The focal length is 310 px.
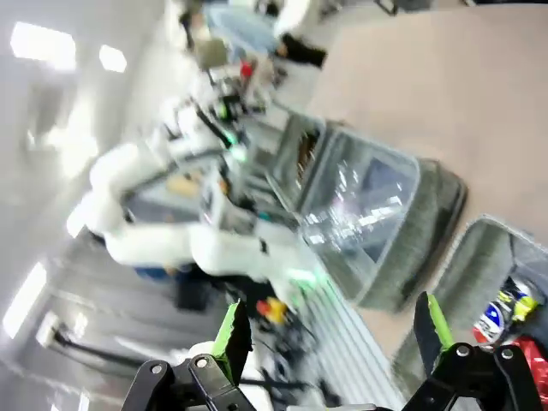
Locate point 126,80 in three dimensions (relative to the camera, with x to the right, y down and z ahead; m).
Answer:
(-2.373, -2.226, 4.483)

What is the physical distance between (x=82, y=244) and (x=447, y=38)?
4.529 m

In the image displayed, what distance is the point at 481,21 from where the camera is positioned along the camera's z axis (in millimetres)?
350

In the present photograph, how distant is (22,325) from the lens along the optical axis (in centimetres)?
231.4

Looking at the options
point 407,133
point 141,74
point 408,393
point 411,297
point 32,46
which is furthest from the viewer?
point 141,74

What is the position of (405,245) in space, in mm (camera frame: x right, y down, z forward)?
(172, 38, 370)

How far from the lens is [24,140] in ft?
6.454

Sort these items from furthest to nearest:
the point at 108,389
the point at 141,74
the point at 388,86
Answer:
the point at 141,74 → the point at 108,389 → the point at 388,86

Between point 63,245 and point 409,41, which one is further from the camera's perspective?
point 63,245

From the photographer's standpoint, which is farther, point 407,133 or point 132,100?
point 132,100

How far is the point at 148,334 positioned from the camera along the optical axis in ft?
10.746

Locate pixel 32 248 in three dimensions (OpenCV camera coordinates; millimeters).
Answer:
(-2384, 336, 2489)

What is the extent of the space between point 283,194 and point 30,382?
3.147 meters

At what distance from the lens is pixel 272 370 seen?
0.992m

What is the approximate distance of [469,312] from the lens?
306 mm

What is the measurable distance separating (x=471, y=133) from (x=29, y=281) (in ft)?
11.685

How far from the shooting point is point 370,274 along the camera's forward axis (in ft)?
1.650

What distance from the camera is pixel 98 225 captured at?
773mm

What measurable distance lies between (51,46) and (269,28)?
1835 mm

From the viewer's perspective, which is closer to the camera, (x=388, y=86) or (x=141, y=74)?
(x=388, y=86)

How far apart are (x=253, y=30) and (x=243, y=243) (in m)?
1.851

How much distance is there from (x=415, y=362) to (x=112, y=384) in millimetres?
3068

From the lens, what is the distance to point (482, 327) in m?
0.247
